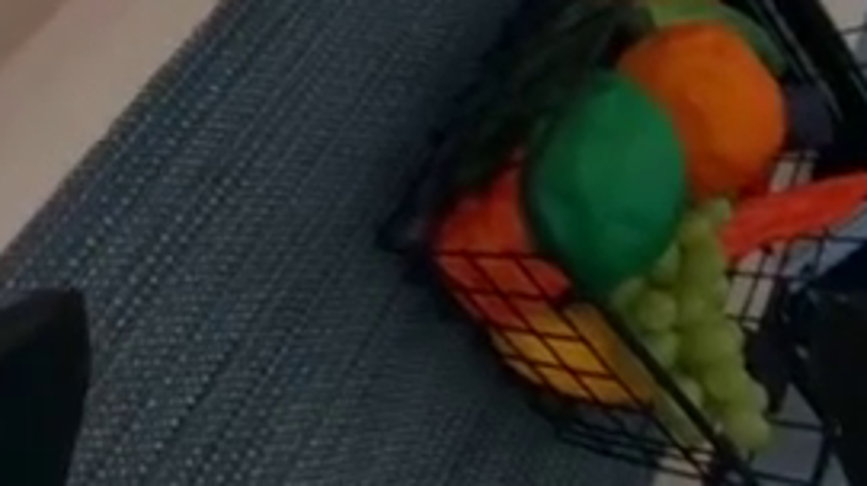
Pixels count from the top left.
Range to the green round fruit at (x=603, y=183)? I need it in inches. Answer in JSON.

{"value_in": 15.3}

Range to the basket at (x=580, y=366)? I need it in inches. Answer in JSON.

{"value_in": 18.7}

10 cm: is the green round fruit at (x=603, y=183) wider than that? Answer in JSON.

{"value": false}

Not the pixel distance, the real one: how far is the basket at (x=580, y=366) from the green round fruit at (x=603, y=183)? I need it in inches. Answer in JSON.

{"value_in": 4.7}

